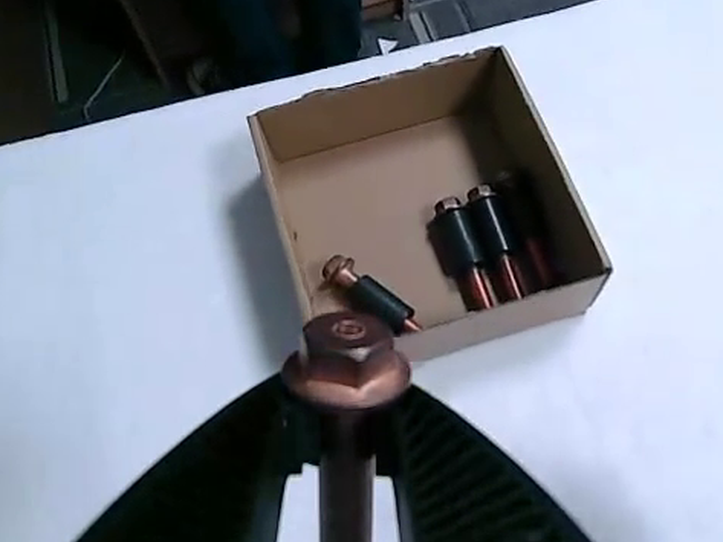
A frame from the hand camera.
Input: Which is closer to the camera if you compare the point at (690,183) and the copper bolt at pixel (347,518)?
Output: The copper bolt at pixel (347,518)
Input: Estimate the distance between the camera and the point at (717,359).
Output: ~36.1cm
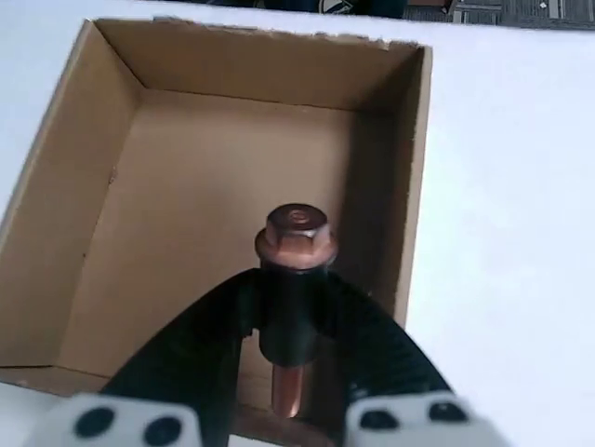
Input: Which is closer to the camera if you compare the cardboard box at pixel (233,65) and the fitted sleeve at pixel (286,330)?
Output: The fitted sleeve
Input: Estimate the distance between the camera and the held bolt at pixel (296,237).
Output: ~11.4cm
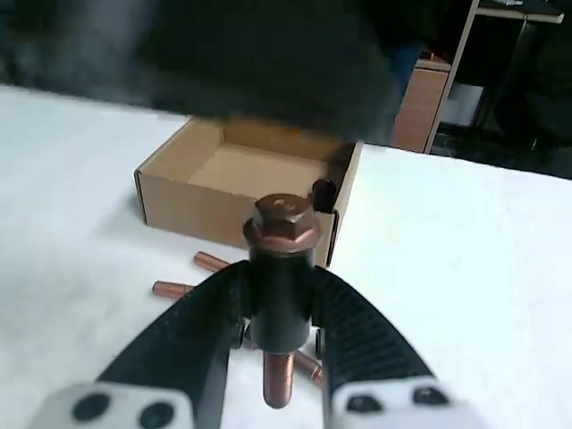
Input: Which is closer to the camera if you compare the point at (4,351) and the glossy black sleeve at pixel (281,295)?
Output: The glossy black sleeve at pixel (281,295)
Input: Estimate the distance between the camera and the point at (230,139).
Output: ~43.0cm
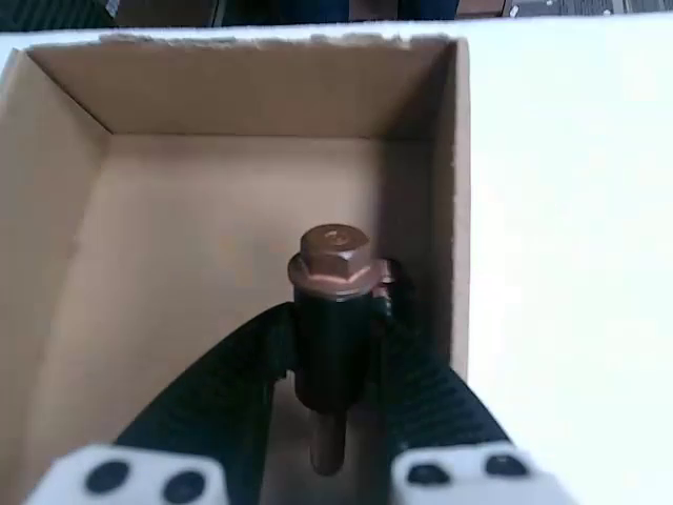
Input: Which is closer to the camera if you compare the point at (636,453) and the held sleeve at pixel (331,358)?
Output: The held sleeve at pixel (331,358)
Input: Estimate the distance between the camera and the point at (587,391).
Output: ~15.3cm
